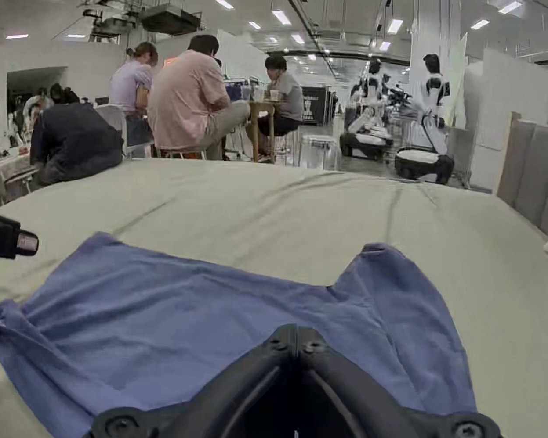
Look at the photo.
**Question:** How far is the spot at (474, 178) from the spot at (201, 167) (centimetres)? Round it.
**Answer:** They're about 291 cm apart.

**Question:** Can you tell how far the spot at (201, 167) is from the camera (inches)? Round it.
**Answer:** About 38 in from the camera.

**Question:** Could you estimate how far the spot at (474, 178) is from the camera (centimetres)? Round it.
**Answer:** Estimated at 224 cm.

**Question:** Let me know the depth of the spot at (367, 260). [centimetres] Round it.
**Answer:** Approximately 34 cm.

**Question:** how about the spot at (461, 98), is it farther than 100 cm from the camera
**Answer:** yes

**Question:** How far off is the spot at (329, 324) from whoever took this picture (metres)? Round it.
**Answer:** 0.27 m.

